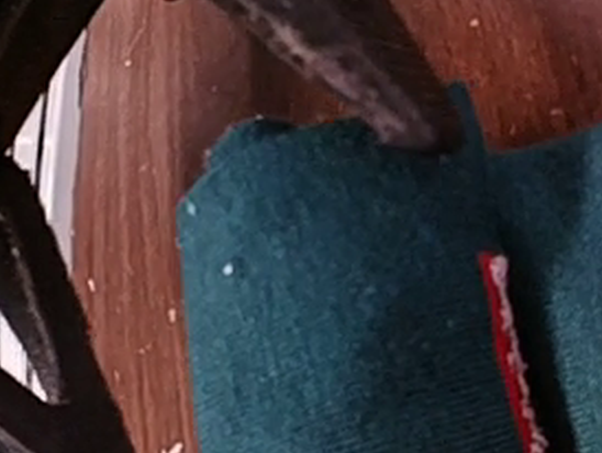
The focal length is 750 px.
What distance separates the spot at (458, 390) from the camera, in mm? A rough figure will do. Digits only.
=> 76
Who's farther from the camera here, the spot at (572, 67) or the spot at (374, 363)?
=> spot at (572, 67)
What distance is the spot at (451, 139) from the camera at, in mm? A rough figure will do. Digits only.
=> 78
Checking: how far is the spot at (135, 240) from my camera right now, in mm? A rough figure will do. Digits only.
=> 192
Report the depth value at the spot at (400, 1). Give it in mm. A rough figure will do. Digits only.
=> 137
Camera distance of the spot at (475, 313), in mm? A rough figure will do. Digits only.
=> 80
